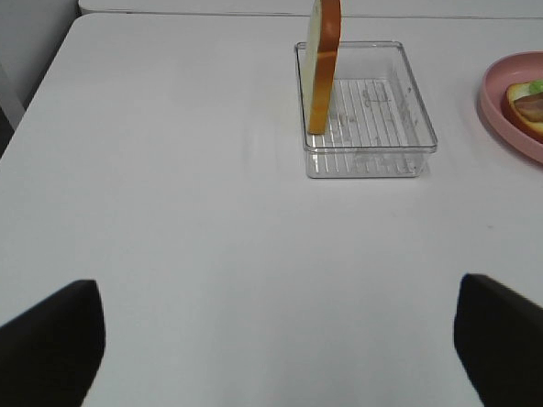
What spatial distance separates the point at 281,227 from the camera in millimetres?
438

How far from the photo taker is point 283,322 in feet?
1.238

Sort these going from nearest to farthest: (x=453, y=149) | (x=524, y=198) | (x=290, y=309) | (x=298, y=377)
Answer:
(x=298, y=377) → (x=290, y=309) → (x=524, y=198) → (x=453, y=149)

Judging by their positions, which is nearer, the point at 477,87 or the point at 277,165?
the point at 277,165

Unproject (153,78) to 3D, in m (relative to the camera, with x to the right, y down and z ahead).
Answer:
(-0.152, -0.162, 0.586)

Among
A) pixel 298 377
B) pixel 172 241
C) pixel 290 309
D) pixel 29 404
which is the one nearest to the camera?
pixel 29 404

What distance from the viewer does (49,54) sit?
0.657 metres

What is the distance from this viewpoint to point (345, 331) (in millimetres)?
372

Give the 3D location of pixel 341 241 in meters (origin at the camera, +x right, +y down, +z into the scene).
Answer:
(0.066, 0.036, 0.428)

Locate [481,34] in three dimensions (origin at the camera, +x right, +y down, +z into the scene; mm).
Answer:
(308, -248, 658)

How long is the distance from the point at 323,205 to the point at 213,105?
0.654 feet

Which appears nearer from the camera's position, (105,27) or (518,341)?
(518,341)

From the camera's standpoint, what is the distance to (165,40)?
0.642 meters

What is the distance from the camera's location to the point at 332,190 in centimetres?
46.8

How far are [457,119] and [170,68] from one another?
37.1cm

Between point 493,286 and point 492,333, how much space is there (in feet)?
0.036

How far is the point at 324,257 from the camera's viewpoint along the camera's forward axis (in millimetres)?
417

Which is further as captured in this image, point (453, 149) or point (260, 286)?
point (453, 149)

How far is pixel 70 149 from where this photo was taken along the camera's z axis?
504mm

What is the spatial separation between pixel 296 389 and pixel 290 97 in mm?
349

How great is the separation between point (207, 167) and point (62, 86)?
238 millimetres

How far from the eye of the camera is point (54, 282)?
0.400 meters

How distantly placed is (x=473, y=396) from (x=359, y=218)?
0.177m
